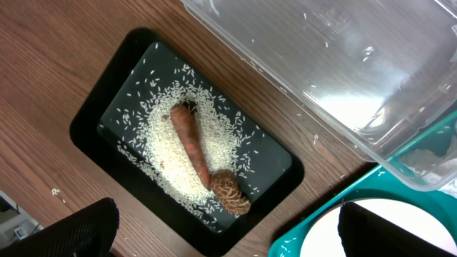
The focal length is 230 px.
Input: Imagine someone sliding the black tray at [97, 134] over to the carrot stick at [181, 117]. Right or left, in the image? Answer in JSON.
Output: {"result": "right"}
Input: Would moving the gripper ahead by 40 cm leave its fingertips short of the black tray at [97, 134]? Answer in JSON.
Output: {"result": false}
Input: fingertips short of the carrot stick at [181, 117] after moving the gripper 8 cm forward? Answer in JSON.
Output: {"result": true}
